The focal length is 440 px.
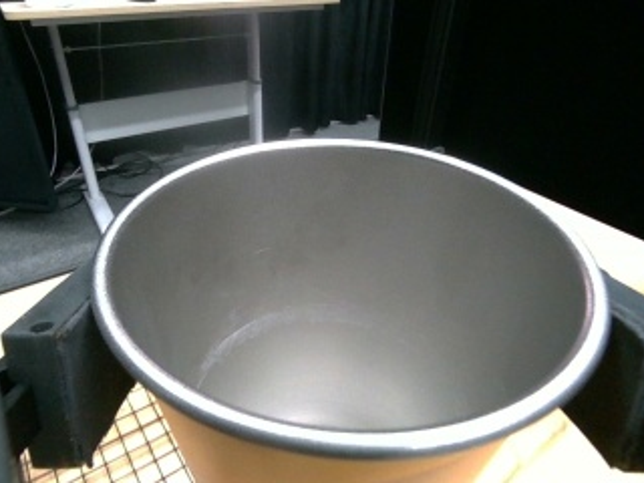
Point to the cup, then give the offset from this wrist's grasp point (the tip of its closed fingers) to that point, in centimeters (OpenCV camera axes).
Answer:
(351, 302), offset (0.8, 1.0, 1.2)

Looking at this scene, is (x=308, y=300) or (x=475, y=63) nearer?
(x=308, y=300)

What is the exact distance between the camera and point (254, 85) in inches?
71.23

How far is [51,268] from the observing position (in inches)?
53.02

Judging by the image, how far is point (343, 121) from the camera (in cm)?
256.0

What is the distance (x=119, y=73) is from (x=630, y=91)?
65.14 inches

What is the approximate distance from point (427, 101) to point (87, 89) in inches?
49.77

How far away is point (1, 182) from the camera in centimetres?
137.7

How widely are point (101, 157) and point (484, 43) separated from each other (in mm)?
1628

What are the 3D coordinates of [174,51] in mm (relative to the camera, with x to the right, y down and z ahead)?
(-610, -783, 1745)

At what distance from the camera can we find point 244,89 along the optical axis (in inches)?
72.14

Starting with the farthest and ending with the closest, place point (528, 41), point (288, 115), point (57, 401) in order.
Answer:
point (288, 115), point (528, 41), point (57, 401)

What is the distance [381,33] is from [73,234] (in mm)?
1837

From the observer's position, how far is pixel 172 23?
1.686m

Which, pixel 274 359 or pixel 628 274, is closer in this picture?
pixel 274 359

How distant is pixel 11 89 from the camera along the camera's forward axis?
1198 millimetres

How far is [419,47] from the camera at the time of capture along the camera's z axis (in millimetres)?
1403

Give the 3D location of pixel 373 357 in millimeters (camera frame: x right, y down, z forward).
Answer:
(14, 33, 127)
